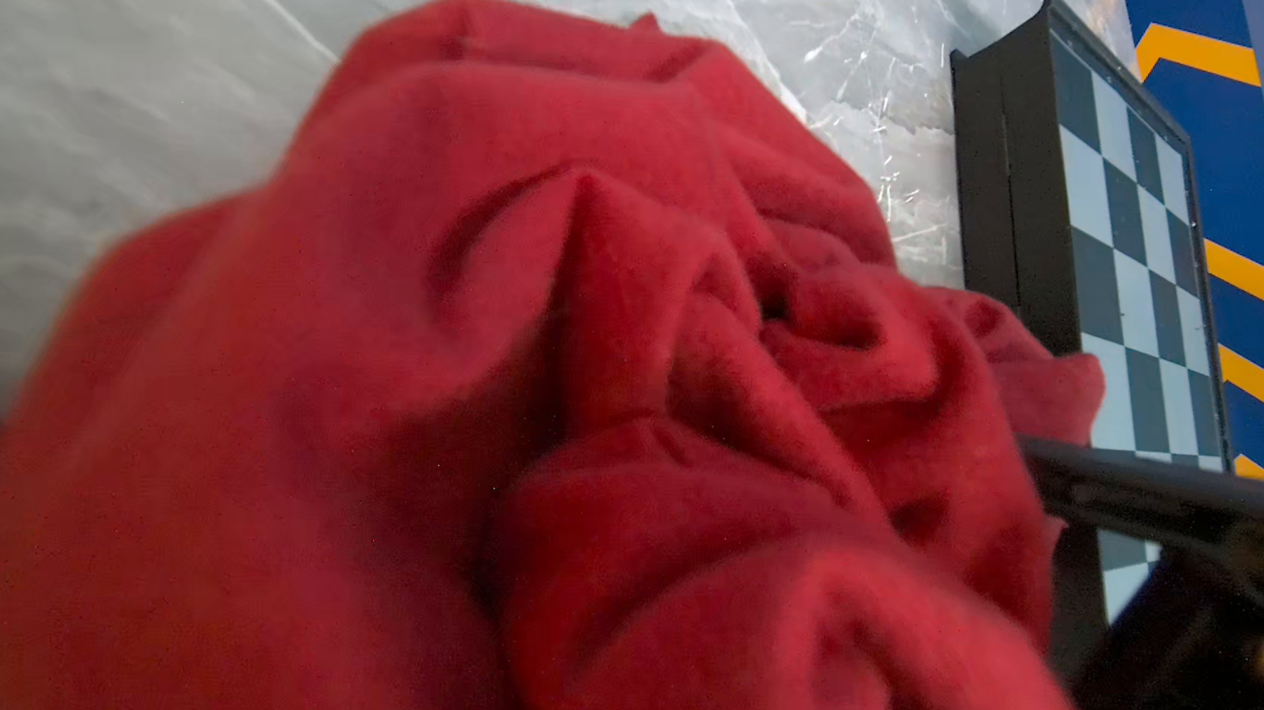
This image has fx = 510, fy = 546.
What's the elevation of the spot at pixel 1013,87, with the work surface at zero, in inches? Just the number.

0.9

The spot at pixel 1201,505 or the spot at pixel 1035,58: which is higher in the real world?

spot at pixel 1201,505

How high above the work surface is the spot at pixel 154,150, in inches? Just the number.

0.0

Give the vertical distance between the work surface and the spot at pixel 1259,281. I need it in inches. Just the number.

0.9

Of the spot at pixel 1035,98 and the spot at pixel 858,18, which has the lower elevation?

spot at pixel 858,18

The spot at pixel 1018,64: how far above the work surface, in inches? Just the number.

1.0

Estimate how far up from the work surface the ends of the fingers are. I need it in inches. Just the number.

0.9

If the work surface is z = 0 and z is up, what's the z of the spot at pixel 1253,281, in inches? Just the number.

0.8

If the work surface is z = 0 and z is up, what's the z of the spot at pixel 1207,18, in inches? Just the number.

1.1

